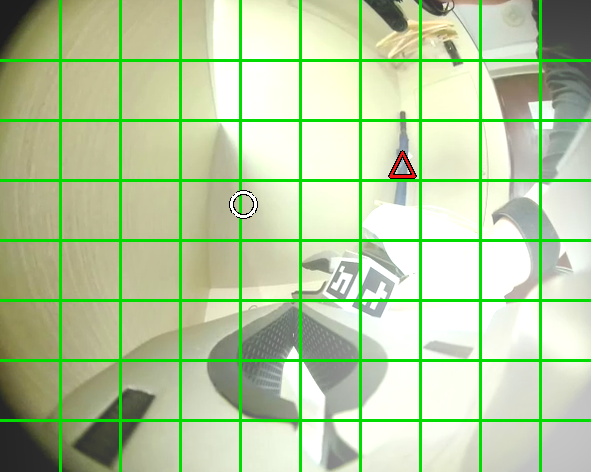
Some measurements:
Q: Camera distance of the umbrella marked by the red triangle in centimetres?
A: 65.2
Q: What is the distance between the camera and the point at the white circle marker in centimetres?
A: 47.0
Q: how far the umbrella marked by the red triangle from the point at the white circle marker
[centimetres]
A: 81.8
